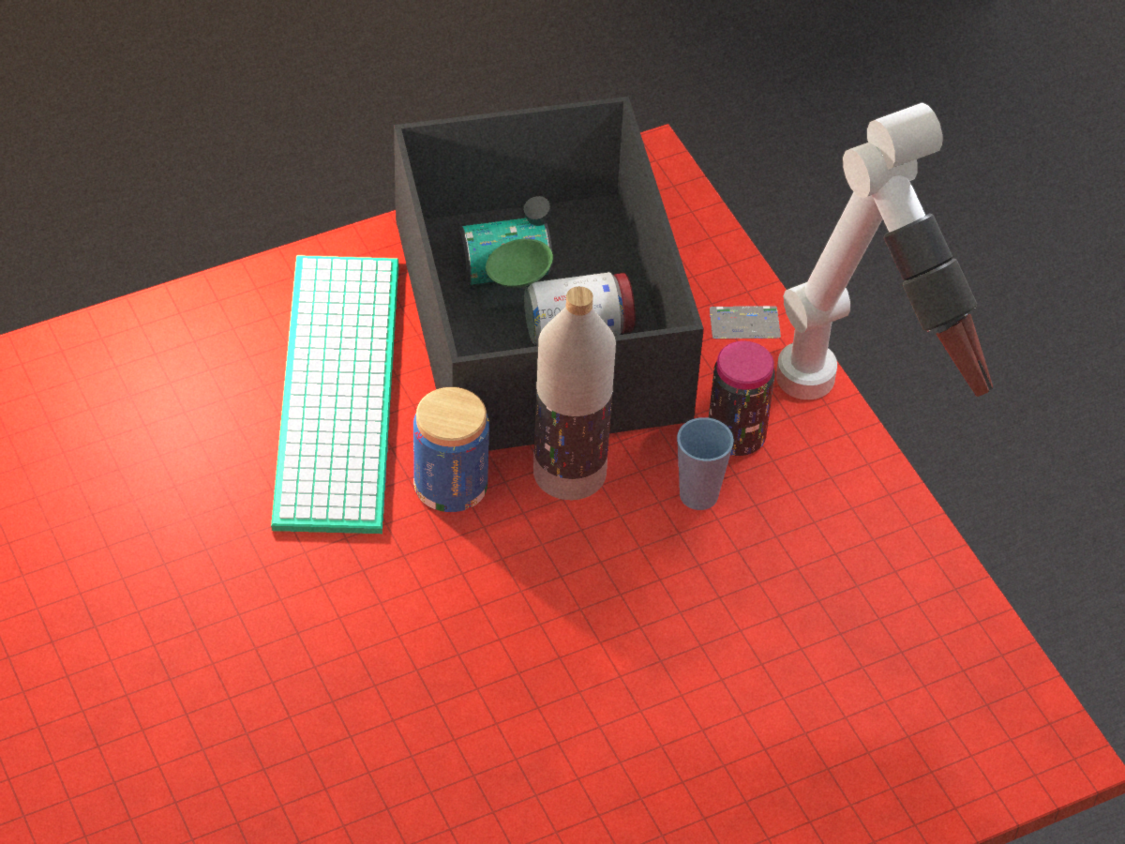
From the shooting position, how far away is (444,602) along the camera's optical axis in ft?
10.519

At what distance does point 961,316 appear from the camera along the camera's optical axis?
299.1 centimetres

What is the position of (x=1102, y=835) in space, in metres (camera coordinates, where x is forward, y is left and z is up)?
(3.876, -0.753, -0.576)

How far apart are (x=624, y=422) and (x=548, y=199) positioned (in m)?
0.392

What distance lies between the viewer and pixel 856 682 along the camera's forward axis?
10.348ft

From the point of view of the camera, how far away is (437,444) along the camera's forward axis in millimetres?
3200

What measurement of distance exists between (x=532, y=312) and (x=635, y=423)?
0.190 metres

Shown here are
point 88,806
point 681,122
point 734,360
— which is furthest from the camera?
point 681,122

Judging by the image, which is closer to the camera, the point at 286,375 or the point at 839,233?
the point at 839,233

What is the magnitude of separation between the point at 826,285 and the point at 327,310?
640mm

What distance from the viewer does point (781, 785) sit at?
10.047 ft

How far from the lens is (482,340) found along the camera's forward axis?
11.360ft

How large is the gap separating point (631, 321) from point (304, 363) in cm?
40.6

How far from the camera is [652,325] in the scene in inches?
137.33

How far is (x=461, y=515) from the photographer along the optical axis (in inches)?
129.48

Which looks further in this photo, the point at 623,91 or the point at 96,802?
the point at 623,91

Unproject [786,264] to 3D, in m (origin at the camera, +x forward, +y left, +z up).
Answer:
(4.556, -0.366, 0.257)
